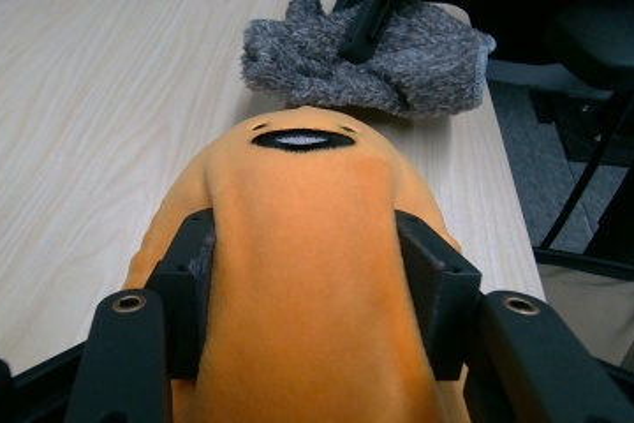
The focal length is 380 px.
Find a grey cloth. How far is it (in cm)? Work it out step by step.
Position in the image: (420, 80)
Opposite edges: (245, 41), (485, 66)
Size in the image = sqrt((485 - 245)**2 + (66 - 41)**2) = 241 px
Actual size ~ 14.3 cm
Depth = focal length * actual size / size in the image = 380 * 14.3 / 241 = 22.5 cm
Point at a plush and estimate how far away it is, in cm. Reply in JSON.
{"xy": [314, 356], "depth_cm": 7.6}
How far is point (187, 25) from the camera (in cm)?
37.6
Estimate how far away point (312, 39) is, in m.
0.231
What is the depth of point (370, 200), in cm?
9.5
